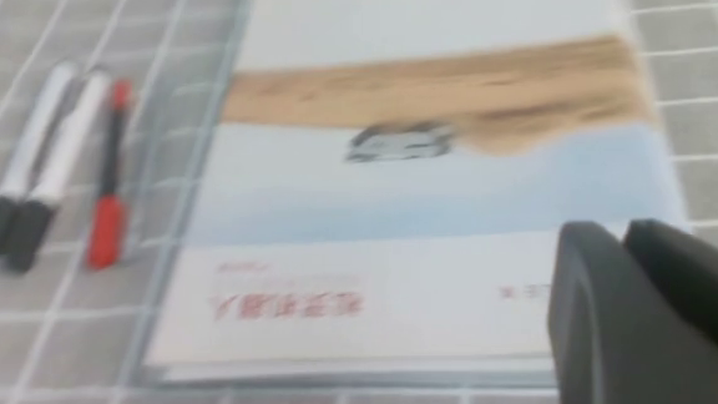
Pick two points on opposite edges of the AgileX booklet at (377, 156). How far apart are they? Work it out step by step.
Real size ≈ 21.5 cm
Endpoints: (210, 155), (667, 158)
Size in pixels = √((667 − 210)² + (158 − 155)²) = 457 px
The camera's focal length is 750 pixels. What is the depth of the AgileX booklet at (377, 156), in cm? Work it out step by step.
Distance from the camera = focal length × real size ÷ size in pixels = 750 × 21.5 ÷ 457 = 35.3 cm
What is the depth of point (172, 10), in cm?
52.2
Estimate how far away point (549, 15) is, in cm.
41.2
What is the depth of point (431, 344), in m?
0.289
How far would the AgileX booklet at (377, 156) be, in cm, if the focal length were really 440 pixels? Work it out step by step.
Distance from the camera = focal length × real size ÷ size in pixels = 440 × 21.5 ÷ 457 = 20.7 cm
